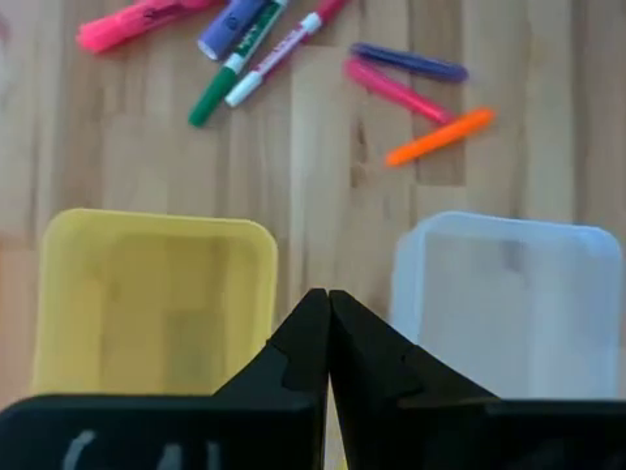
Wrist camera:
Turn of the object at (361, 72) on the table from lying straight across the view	29°
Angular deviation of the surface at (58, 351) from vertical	1°
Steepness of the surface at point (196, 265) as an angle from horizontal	3°
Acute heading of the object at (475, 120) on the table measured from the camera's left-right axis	27°
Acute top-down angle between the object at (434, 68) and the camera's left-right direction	11°
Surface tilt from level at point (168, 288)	0°
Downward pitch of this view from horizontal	82°
